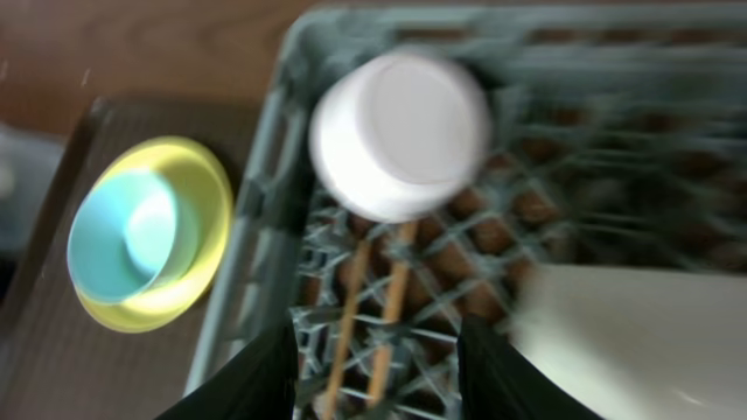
Input: Find: distance between gripper tips and the small white cup.
A: 12 inches B: 7 inches C: 45 inches D: 24 inches
Output: B
